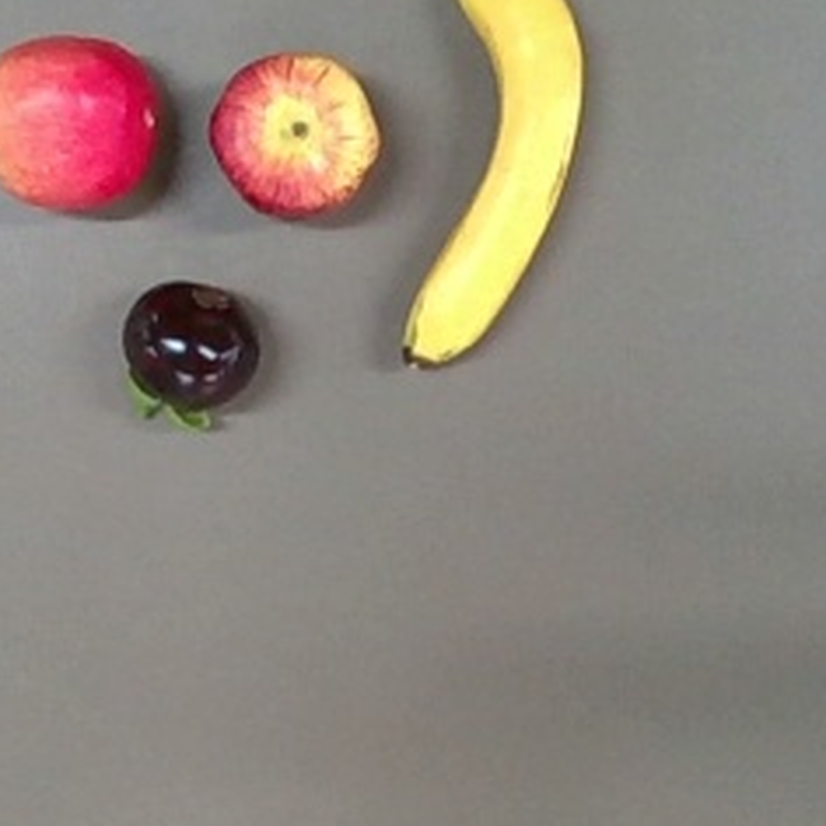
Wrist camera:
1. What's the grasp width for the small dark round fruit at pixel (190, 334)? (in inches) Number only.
2.2
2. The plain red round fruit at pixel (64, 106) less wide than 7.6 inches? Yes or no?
Yes
